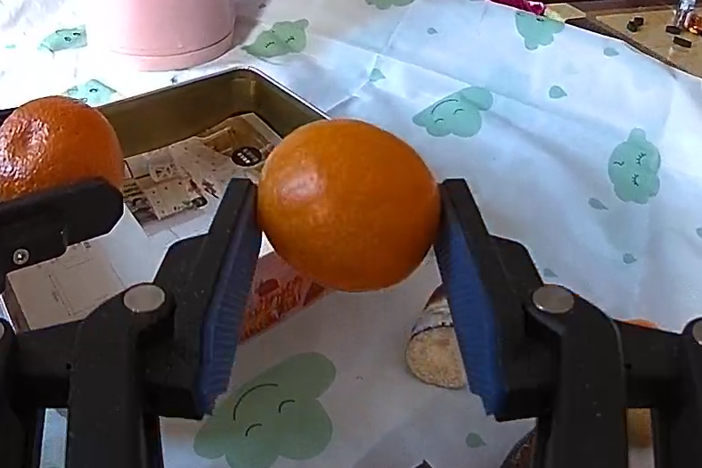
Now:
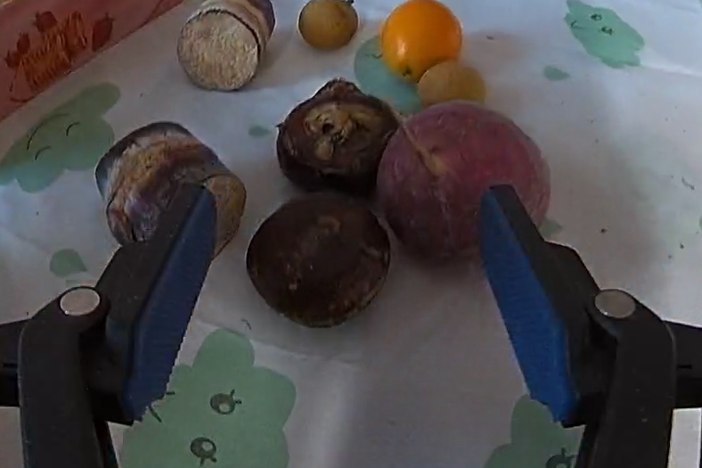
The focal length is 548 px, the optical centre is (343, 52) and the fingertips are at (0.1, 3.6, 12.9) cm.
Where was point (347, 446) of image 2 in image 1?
out of view
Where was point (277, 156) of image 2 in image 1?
out of view
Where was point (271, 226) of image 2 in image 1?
out of view
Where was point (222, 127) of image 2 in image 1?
[441, 434]
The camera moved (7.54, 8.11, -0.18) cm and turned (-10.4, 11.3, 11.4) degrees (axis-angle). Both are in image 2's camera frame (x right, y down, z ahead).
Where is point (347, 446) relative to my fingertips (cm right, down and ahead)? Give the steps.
Same point in image 1: out of view, so can't triangulate
Estimated depth ≈ 11.3 cm
Right of the camera ≈ 0.1 cm
Down from the camera ≈ 10.0 cm
From the fingertips = (right, down, depth) - fingertips = (0.1, 10.0, 11.3) - (0.1, 3.6, 12.9) = (0.0, 6.4, -1.6) cm
If I closed now, would that point be between the fingertips? no
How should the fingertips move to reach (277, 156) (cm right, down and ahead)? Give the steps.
Same point in image 1: out of view, so can't triangulate
Estimated depth ≈ 18.7 cm
Right of the camera = (x - centre x) · depth / focal length = (277 - 343) · 18.7 / 548 = -2.3 cm
Down from the camera = (y - centre y) · depth / focal length = (156 - 52) · 18.7 / 548 = 3.5 cm
From the fingertips = (right, down, depth) - fingertips = (-2.3, 3.5, 18.7) - (0.1, 3.6, 12.9) = (-2.4, -0.1, 5.8) cm
If I closed now, would that point be between the fingertips? no
